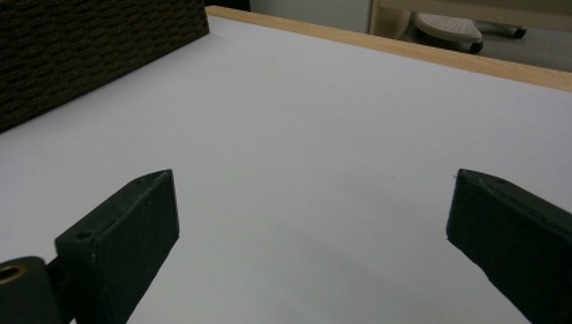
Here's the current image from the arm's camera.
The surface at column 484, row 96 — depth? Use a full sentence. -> The estimated depth of the surface at column 484, row 96 from the camera is 0.328 m.
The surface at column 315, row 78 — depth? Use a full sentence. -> The camera's distance to the surface at column 315, row 78 comes out to 0.382 m.
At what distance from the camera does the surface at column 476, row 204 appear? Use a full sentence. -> The z-distance from the camera to the surface at column 476, row 204 is 0.085 m.
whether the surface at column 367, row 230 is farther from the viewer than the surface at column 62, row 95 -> No
